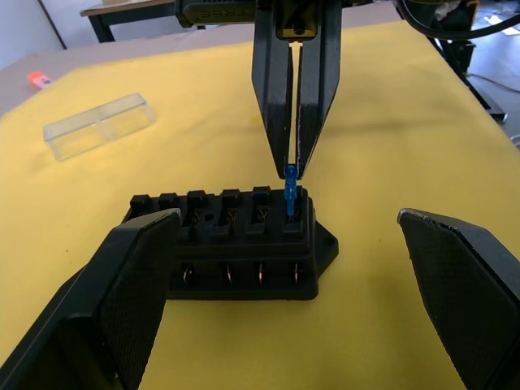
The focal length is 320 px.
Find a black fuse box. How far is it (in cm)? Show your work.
Position in the image: (240, 249)
Opposite edges: (231, 189), (231, 299)
Size in pixels = 299 − 189 = 110 px
True size ≈ 4.6 cm
Depth = focal length × true size ÷ size in pixels = 320 × 4.6 ÷ 110 = 13.4 cm
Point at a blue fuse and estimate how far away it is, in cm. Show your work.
Position in the image: (291, 172)
Opposite edges: (289, 216), (291, 164)
Size in pixels = √((291 − 289)² + (216 − 164)²) = 52 px
True size ≈ 2.1 cm
Depth = focal length × true size ÷ size in pixels = 320 × 2.1 ÷ 52 = 12.9 cm
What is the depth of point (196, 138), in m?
0.261
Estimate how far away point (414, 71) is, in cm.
29.4
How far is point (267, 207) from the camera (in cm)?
14.0
